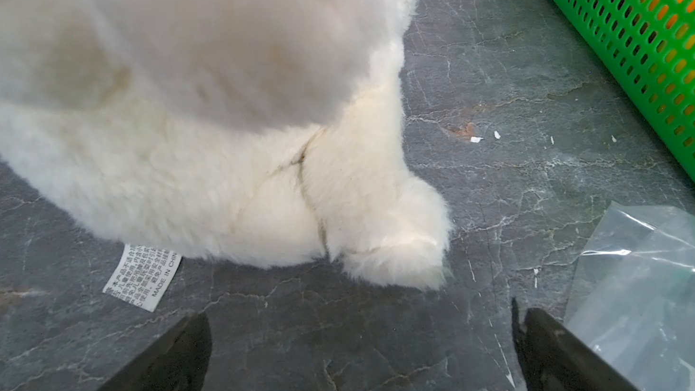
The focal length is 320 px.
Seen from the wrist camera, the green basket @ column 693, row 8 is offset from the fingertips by 168 millimetres right.
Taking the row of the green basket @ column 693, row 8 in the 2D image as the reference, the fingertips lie below it.
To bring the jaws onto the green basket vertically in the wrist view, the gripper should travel 76 millimetres up.
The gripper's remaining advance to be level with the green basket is 114 millimetres.
